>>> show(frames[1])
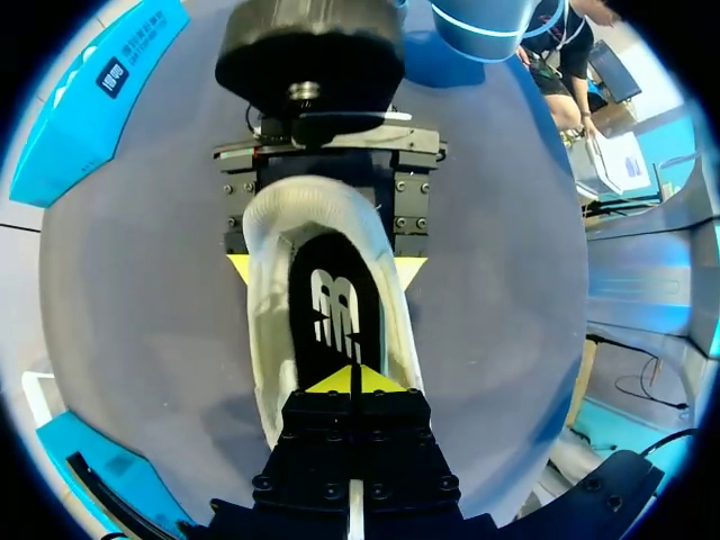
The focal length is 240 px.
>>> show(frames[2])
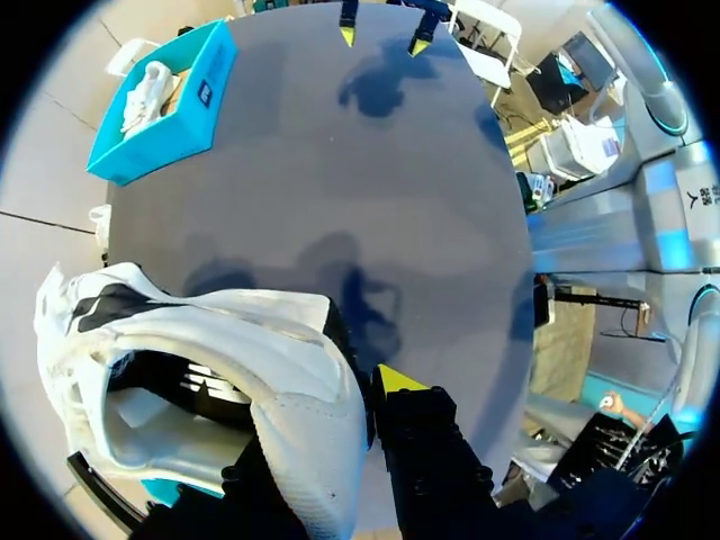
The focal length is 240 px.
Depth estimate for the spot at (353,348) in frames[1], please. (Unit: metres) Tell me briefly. That's 0.140 m.
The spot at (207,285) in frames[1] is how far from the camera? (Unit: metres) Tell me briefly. Depth: 0.169 m.
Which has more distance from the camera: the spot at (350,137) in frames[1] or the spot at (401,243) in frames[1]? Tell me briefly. The farther one is the spot at (401,243) in frames[1].
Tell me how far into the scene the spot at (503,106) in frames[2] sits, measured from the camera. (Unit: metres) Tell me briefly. Depth: 1.263 m.
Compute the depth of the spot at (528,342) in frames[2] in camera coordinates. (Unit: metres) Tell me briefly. Around 0.410 m.
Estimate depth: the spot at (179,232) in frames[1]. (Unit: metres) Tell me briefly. Maybe 0.165 m.
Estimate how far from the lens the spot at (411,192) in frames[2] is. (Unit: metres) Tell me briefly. About 0.391 m.
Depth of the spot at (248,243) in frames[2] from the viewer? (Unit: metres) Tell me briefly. 0.366 m from the camera.
